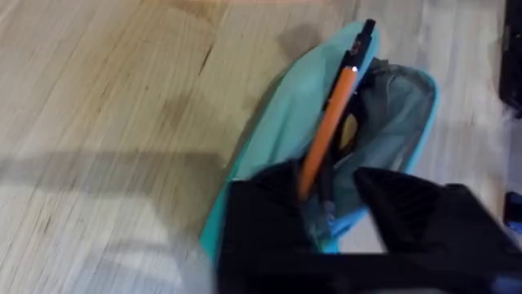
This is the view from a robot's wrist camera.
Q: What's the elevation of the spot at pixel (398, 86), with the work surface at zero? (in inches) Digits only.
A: 2.4
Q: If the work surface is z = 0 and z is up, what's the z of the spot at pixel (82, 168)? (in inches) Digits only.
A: 0.0
